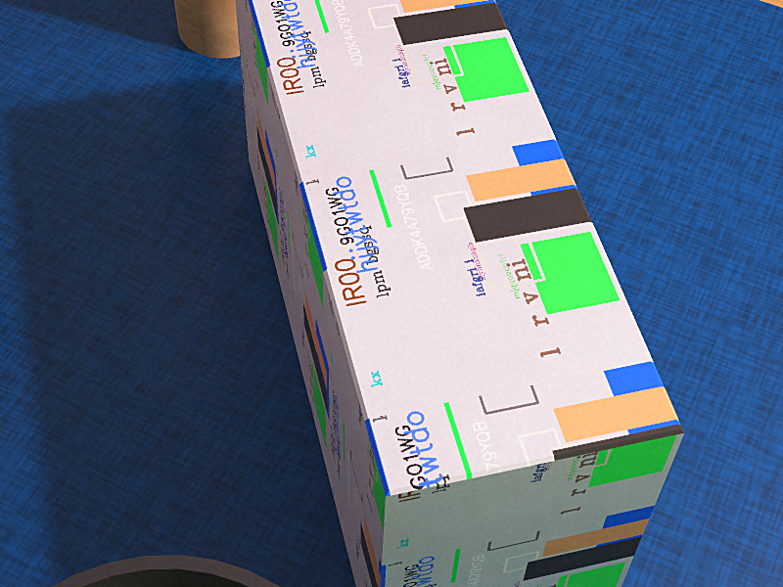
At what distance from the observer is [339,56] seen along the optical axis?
33.8 cm

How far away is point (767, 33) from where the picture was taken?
0.487 m

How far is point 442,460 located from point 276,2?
14.2cm

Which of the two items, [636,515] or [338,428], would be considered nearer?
[636,515]

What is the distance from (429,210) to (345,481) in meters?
0.073

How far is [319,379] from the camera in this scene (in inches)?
13.72

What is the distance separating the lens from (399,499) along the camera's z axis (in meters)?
0.268

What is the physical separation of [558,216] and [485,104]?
0.039m

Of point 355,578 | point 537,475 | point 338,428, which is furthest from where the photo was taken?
point 355,578

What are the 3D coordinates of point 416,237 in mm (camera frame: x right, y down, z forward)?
(6, -13, 304)

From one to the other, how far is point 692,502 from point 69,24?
0.906ft

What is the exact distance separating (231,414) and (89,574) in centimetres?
12.7

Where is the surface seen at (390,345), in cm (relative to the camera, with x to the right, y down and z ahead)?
(0.0, 1.1, 28.6)

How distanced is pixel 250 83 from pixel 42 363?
10.3cm

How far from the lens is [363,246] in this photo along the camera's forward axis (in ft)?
0.991

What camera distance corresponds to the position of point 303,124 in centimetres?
32.4

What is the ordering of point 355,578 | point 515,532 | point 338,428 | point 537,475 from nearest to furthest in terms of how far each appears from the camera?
point 537,475 → point 515,532 → point 338,428 → point 355,578

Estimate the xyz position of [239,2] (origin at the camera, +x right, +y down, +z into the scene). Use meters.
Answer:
(-0.043, -0.082, 0.375)

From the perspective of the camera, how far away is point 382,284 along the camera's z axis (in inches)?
11.64

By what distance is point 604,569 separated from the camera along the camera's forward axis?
32.7cm

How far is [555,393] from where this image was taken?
0.280 metres

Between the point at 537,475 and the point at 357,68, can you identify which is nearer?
the point at 537,475
